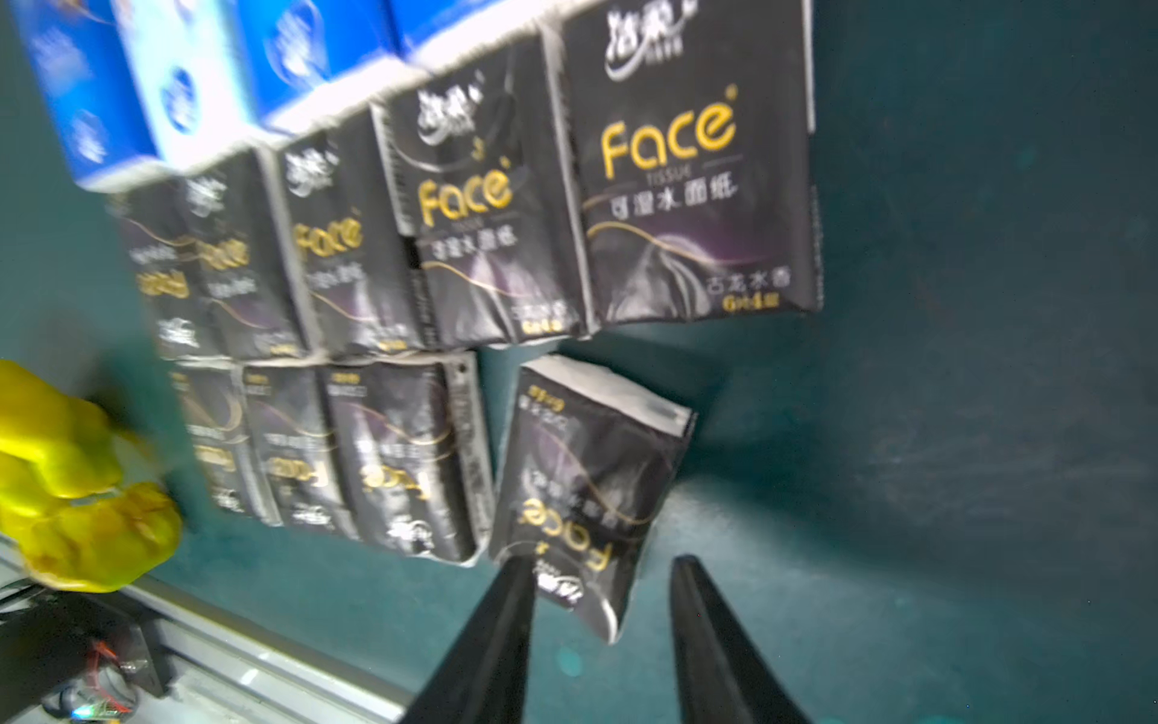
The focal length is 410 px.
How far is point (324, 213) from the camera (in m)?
0.116
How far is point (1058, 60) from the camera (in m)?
0.074
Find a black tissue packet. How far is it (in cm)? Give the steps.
Location: (689, 76)
Edges: (579, 165), (809, 150)
Apparent size = sqrt((809 - 579)^2 + (165 - 150)^2) = 230 px
Physical size ≈ 4.4 cm
Depth = focal length * physical size / apparent size = 410 * 4.4 / 230 = 7.8 cm
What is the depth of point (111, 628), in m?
0.286
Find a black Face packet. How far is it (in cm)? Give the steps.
Location: (597, 438)
Edges: (502, 467), (651, 521)
Apparent size = sqrt((651 - 502)^2 + (521 - 467)^2) = 158 px
Physical size ≈ 4.1 cm
Depth = focal length * physical size / apparent size = 410 * 4.1 / 158 = 10.6 cm
